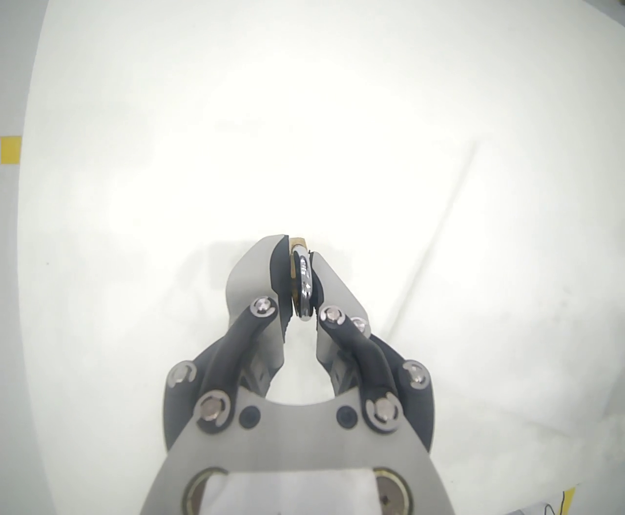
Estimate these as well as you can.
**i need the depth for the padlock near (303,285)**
10.7 centimetres

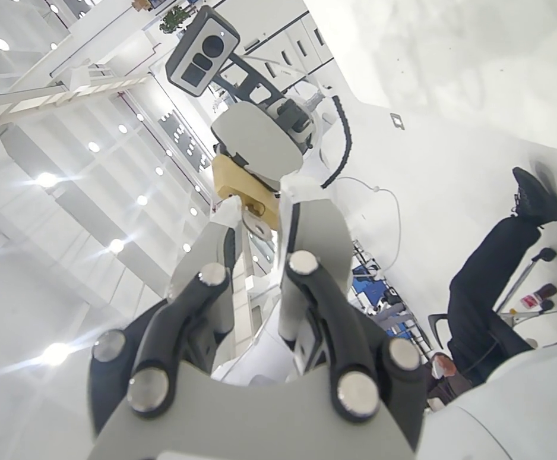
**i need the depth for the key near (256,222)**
16.7 centimetres

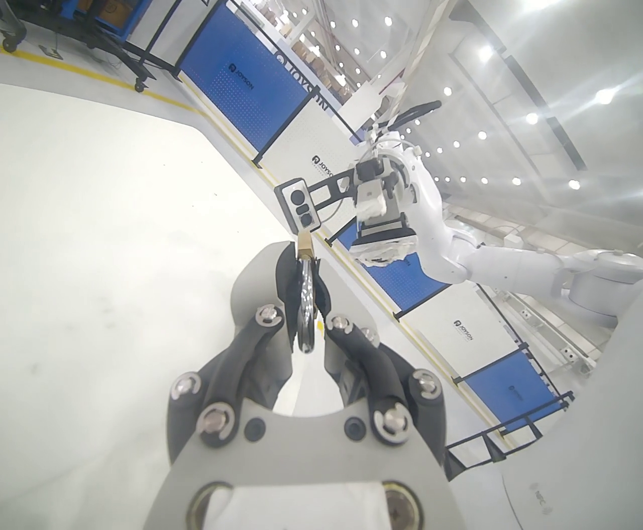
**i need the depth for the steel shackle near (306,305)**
11.4 centimetres

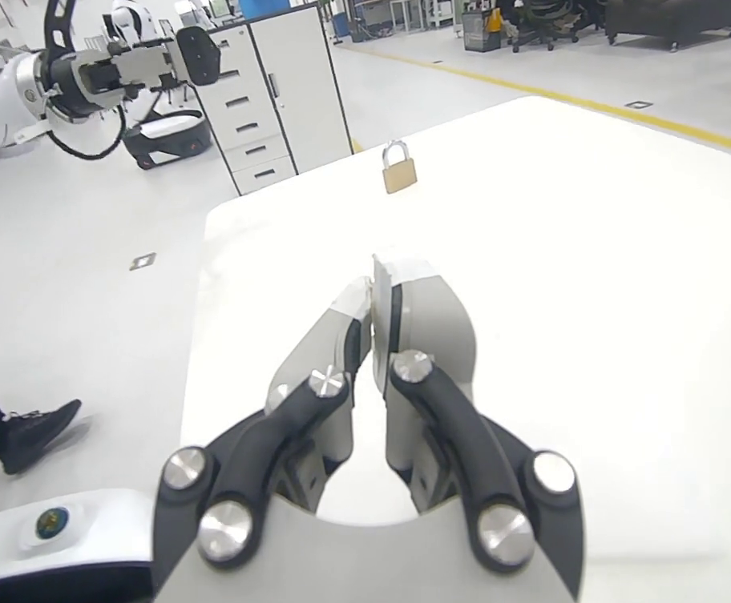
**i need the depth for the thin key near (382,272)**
11.1 centimetres

